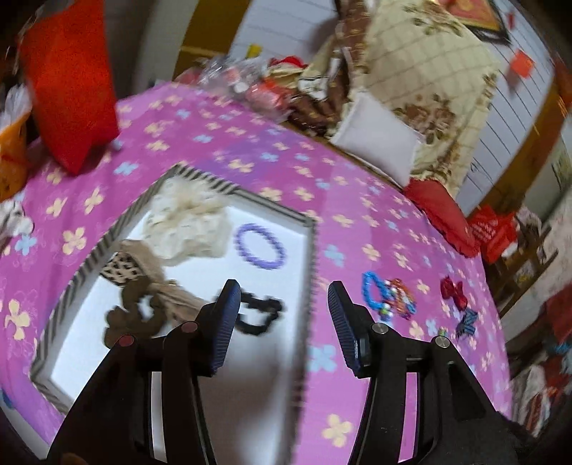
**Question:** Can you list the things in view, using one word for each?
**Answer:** Tray, scrunchies, bedspread, pillow, bags, gripper

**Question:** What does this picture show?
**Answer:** A black two-fingered gripper reaches over a flowered bedspread where a tray holds several scrunchie-like bands, with more small items lying to the right and a pillow and bags behind.

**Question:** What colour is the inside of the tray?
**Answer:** The inside of the tray is white.

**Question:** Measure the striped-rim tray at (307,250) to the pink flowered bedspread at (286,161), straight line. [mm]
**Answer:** distance from the striped-rim tray at (307,250) to the pink flowered bedspread at (286,161) is roughly 272 mm

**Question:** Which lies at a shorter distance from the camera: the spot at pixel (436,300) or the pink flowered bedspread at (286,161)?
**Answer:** Weighing the spot at pixel (436,300) against the pink flowered bedspread at (286,161) for camera distance, the nearer is the spot at pixel (436,300).

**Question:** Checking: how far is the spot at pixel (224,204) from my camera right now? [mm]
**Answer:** Along the camera's viewing axis, the spot at pixel (224,204) is 291 mm out.

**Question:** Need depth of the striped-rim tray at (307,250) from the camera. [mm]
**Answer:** From the lens, the striped-rim tray at (307,250) is about 297 mm away.

